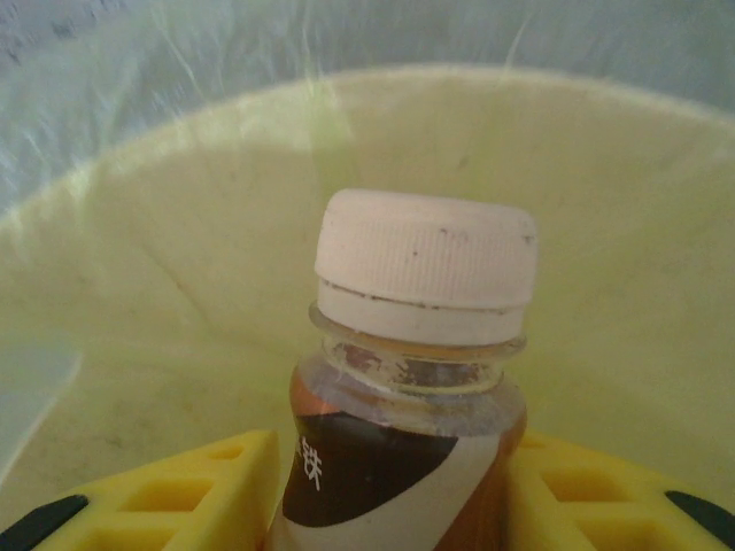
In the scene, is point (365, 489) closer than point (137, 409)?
Yes

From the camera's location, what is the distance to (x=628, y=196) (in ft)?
0.372

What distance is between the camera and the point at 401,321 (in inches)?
2.67

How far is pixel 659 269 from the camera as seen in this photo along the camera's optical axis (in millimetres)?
126

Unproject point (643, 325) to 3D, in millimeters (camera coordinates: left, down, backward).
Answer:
(-91, 16, -147)

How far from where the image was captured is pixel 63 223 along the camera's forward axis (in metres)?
0.115

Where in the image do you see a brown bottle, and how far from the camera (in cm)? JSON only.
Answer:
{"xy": [396, 454], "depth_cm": 6.3}

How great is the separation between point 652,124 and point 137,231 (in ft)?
0.441

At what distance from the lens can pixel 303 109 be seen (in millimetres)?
120

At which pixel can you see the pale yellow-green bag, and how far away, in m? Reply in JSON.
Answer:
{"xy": [149, 264], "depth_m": 0.138}

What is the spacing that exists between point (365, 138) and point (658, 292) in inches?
3.86

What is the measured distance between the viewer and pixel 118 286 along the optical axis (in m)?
0.136

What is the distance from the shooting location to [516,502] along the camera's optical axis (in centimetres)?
6.5

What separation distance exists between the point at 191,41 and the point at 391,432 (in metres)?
0.247

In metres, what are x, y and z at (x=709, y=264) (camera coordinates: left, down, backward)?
(-0.088, -0.003, -0.114)

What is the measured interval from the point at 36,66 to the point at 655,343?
1.031 feet

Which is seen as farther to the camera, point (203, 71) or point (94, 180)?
point (203, 71)

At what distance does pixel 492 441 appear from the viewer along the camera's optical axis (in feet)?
0.215

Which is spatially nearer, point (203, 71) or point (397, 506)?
point (397, 506)
